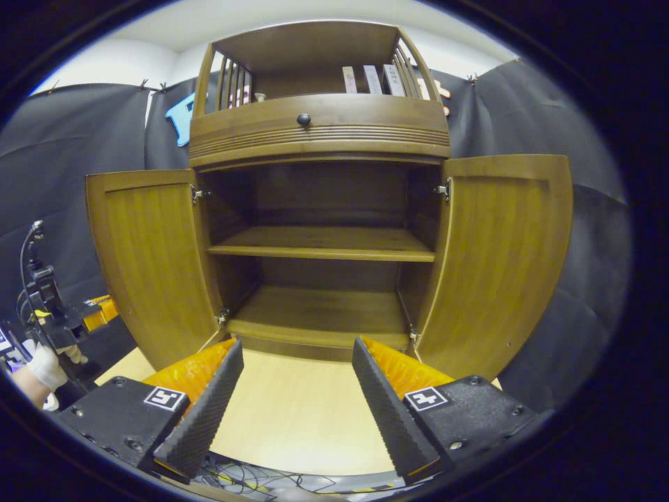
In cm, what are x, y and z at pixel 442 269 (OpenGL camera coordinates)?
(22.7, -4.1, -42.5)

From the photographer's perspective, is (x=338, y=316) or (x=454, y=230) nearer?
(x=454, y=230)

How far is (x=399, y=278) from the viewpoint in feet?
2.744

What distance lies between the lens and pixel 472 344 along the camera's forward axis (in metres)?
0.286

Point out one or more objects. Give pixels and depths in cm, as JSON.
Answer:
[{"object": "cabinet", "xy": [320, 125], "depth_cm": 37.2}]

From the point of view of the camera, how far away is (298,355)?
60.8cm

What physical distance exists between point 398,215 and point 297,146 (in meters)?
0.510

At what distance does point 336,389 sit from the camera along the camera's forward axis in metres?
0.482

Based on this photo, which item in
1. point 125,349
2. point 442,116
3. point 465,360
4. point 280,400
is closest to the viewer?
point 465,360

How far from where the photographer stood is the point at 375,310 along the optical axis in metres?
0.742

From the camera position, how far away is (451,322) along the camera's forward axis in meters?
0.369

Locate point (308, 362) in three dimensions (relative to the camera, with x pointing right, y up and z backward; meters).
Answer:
(-0.065, -0.376, -0.585)

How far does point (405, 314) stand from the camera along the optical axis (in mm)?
679

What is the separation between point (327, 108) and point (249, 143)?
0.601ft

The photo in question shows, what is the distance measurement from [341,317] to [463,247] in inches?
18.87

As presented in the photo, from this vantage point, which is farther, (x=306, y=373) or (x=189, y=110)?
(x=189, y=110)

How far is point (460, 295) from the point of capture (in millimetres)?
352

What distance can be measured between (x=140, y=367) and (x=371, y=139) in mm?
930
